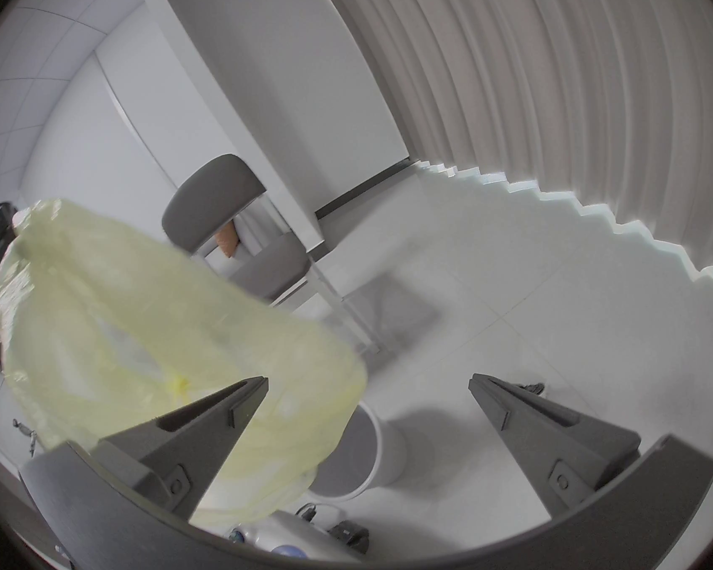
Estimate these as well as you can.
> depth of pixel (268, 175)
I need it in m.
Approximately 1.12 m
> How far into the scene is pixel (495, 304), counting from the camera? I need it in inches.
Approximately 26 in
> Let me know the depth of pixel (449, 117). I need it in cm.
Approximately 109 cm
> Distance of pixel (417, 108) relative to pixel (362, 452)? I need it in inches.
Approximately 79 in
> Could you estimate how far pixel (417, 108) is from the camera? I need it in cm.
Approximately 130 cm
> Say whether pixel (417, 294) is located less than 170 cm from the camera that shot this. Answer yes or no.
Yes
